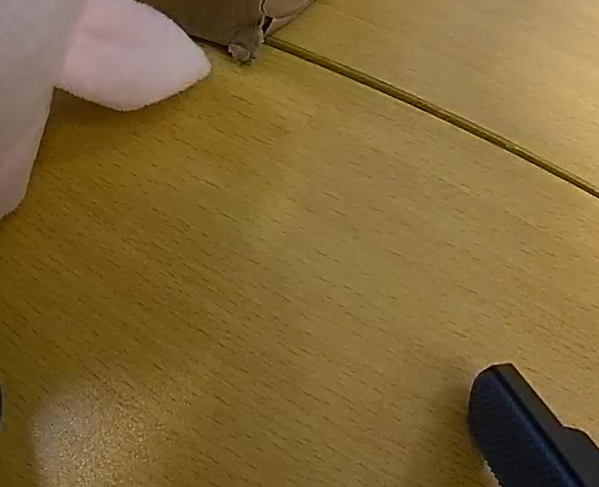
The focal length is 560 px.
The camera sees the surface at (315,238) at a depth of 15.0 centimetres.
The actual distance between the surface at (47,298) and the surface at (101,302) is close to 1.5 centimetres.
For the surface at (544,4) versus the surface at (101,302), closer to the camera is the surface at (101,302).
A string stretched from the surface at (544,4) to the surface at (315,238) would measure 16.8 centimetres.
The depth of the surface at (47,298) is 13.2 centimetres.
The camera is separated from the surface at (175,371) by 12.7 centimetres.
The distance from the camera to the surface at (491,333) is 13.9 centimetres.
The surface at (362,359) lies at roughly 13.4 centimetres from the camera.
